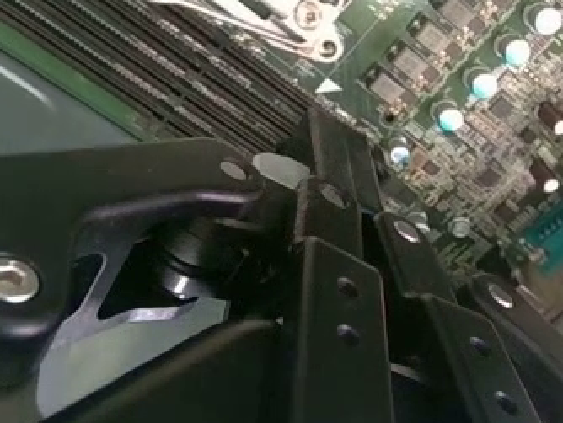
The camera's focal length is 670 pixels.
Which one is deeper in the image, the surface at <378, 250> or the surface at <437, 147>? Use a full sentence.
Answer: Between the surface at <437, 147> and the surface at <378, 250>, the greater distance from the camera belongs to the surface at <437, 147>.
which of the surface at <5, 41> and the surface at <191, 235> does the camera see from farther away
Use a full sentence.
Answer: Depth comparison of the surface at <5, 41> and the surface at <191, 235>: the farther is the surface at <5, 41>.
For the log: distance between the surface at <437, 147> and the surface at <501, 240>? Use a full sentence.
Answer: In the real scene, the surface at <437, 147> and the surface at <501, 240> are separated by 5 cm, point to point.
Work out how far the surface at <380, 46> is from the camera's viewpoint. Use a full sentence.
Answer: The distance from the camera to the surface at <380, 46> comes out to 21 cm.
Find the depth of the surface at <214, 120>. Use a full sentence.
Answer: The range from the camera to the surface at <214, 120> is 22 cm.
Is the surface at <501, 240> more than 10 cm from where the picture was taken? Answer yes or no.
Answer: yes
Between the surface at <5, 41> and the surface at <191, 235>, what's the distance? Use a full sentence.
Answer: The surface at <5, 41> and the surface at <191, 235> are 14 cm apart.
